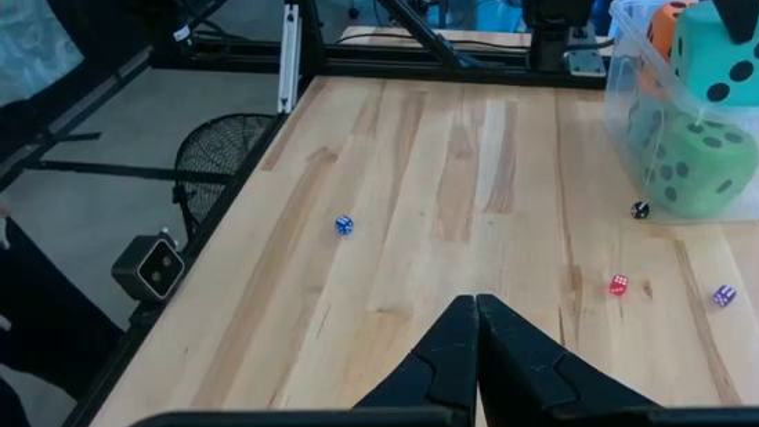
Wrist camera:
If the robot visits the top green die near (733,73) first and then the small blue die near (342,223), which way does it travel between them, right or left? Answer: Left
If this photo were flipped upside down, would the small blue die near (342,223) appear below the top green die near (733,73)? Answer: No
In the image, which direction should the small blue die near (342,223) be nudged to increase its distance from the top green die near (733,73), left or right? Answer: Left
